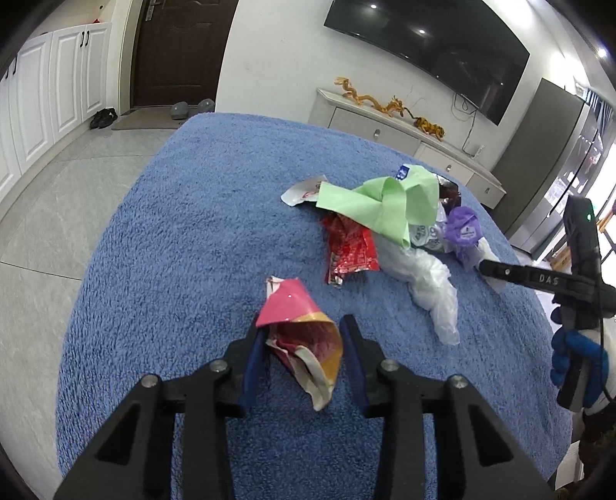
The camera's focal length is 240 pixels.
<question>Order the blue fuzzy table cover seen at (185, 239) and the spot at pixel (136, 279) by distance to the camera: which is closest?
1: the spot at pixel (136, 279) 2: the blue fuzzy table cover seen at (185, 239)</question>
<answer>1</answer>
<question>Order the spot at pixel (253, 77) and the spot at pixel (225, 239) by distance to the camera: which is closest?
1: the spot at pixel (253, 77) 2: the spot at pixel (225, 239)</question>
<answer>2</answer>
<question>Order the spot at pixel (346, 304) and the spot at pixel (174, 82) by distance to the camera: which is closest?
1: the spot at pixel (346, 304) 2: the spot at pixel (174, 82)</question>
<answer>1</answer>
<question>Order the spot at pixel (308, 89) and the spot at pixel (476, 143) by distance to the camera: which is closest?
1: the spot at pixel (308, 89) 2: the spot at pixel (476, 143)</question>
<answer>1</answer>
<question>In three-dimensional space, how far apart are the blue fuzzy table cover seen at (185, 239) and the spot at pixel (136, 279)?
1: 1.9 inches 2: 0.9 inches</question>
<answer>1</answer>
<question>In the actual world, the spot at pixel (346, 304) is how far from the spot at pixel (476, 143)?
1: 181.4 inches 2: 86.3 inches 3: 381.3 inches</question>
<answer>2</answer>
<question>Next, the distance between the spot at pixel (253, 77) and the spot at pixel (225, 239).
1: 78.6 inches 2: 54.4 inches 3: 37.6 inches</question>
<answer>2</answer>
